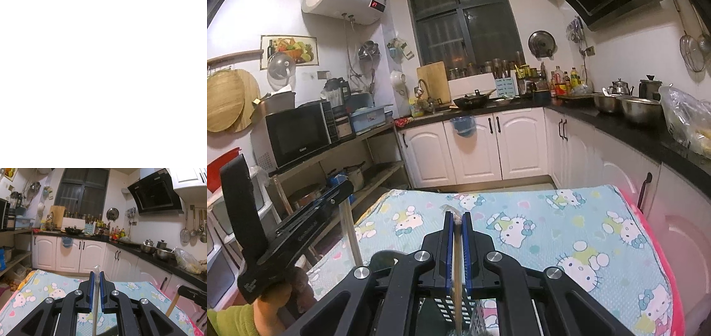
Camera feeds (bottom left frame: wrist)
(1) Which is farther away in this picture, point <97, 258> or point <59, 252>?
Solution: point <97, 258>
(2) How far off is point <67, 255> from whoever took this picture? Answer in m. Roughly is fine. Number only.
Solution: 1.4
(3) Can you tell me whether point <80, 218> or point <157, 209> is closer to the camera?
Solution: point <157, 209>
(4) i need the depth for point <97, 204>
Answer in m. Roughly is fine. Number only.
Solution: 2.0
(5) dist point <80, 218> to point <67, 255>? Answer in m. Roughly is fine. Number only.
Solution: 0.9
